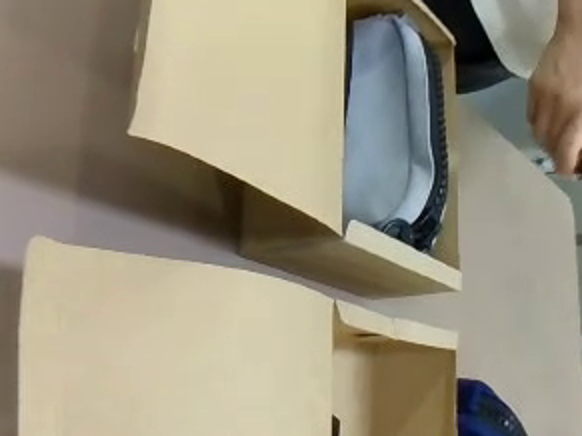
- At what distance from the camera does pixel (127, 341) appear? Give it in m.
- 0.308 meters
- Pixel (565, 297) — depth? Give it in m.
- 1.091 meters
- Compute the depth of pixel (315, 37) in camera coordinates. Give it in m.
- 0.448 meters
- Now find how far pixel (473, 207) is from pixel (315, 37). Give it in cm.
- 45.1 centimeters
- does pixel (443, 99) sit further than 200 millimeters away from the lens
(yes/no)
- Yes
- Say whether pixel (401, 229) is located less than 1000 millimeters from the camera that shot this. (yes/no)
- Yes
